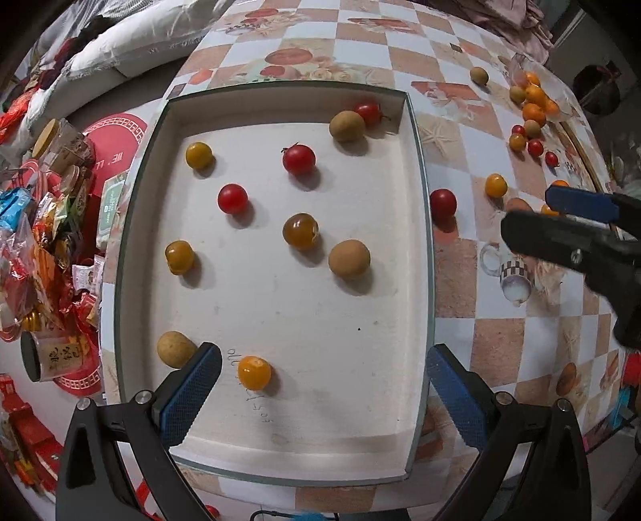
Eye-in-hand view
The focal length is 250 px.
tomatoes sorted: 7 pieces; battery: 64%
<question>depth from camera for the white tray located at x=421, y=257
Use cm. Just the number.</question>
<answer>14.9</answer>
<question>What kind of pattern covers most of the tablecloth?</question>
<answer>The tablecloth has a checked pattern of squares.</answer>
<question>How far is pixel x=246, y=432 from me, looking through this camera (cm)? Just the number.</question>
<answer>14.9</answer>
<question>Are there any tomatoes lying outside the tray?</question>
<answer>Yes, some tomatoes are lying on the tablecloth outside the tray.</answer>
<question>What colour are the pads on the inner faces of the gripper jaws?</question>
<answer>Dark blue</answer>
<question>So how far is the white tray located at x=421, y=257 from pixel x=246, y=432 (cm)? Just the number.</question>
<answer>17.4</answer>
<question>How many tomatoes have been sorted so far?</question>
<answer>So far, 7 tomatoes have been sorted.</answer>
